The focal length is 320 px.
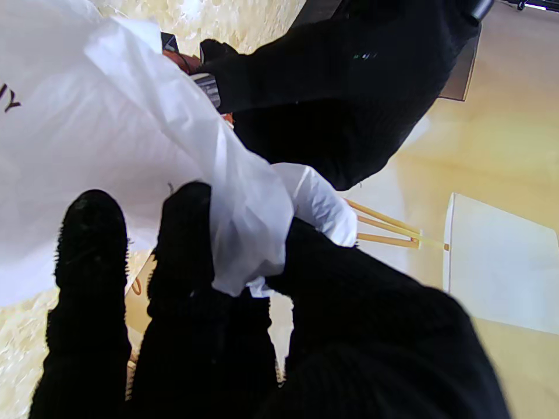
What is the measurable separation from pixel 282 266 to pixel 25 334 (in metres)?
0.359

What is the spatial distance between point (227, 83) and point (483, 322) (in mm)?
499

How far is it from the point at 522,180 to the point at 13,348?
0.757 metres

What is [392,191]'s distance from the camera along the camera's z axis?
0.566 m

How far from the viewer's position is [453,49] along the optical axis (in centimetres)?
13.0

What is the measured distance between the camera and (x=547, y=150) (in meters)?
0.597

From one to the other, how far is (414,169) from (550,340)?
30.5cm

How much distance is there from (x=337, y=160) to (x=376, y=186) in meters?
0.435

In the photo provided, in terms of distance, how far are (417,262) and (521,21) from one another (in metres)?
0.620

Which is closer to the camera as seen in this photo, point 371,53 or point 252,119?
point 371,53

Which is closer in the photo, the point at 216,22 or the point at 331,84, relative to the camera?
the point at 331,84

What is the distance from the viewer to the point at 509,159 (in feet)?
1.936

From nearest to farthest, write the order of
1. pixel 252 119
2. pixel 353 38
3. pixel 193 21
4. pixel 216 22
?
pixel 353 38, pixel 252 119, pixel 193 21, pixel 216 22

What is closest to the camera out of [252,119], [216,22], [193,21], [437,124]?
[252,119]

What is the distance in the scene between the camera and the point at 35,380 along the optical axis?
1.098 feet

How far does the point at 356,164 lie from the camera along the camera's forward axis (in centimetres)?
15.5

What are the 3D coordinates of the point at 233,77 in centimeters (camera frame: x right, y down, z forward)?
(-1.9, -5.3, 12.6)

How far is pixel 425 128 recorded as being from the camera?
615mm

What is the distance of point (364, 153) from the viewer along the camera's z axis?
0.495 ft

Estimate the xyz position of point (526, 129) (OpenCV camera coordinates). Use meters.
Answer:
(0.448, -0.146, 0.613)

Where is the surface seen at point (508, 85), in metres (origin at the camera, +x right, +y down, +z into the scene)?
(0.443, -0.241, 0.650)

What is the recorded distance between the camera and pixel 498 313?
47.3 cm

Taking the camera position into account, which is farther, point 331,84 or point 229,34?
point 229,34
